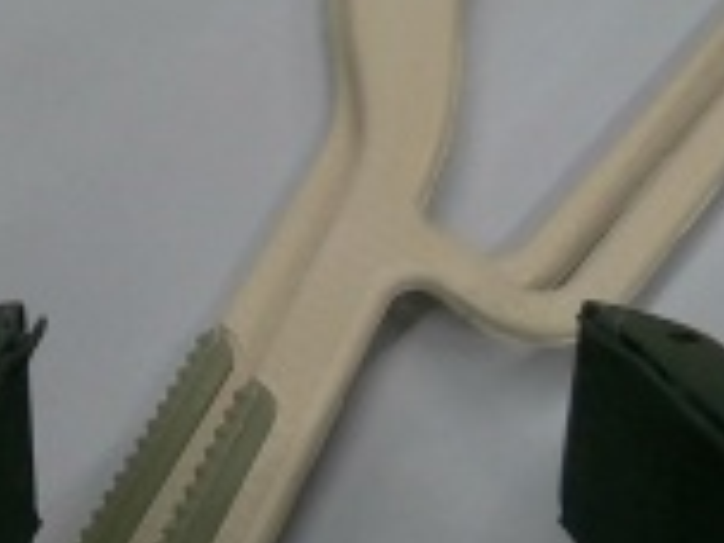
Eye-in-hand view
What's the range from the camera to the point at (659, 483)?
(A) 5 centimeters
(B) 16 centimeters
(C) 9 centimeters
C
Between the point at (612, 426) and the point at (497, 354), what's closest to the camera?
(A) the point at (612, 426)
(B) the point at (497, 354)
A
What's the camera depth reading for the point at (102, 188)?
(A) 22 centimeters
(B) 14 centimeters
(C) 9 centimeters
B
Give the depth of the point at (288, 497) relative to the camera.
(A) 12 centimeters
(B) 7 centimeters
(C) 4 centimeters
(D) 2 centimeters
A
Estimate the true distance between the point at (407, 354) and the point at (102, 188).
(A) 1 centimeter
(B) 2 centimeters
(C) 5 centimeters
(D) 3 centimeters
C
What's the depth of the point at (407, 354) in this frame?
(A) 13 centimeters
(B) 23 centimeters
A
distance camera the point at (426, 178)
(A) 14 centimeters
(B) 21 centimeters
A
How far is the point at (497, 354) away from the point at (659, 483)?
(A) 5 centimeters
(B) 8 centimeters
A
